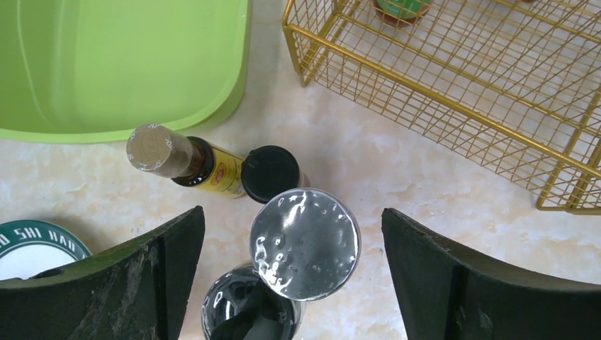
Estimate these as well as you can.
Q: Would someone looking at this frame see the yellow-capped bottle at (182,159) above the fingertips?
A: Yes
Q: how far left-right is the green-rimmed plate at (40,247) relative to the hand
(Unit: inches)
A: Left: 10.8 inches
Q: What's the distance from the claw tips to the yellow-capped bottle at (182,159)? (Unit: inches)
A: About 3.1 inches
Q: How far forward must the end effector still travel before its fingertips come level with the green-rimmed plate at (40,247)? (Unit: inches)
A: About 2.7 inches
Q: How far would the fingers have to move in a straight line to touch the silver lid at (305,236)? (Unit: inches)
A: About 0.6 inches
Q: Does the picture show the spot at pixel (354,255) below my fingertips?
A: Yes
